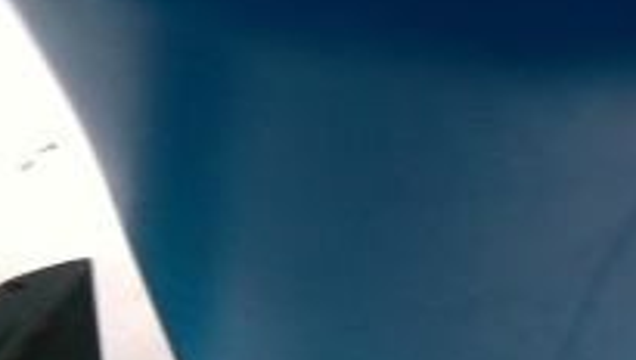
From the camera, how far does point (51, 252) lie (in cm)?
20.9

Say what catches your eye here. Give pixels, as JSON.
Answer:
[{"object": "blue bottle", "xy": [482, 265]}]

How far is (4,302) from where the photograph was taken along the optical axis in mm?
78

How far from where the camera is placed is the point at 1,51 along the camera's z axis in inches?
11.33

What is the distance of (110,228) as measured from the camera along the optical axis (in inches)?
8.51
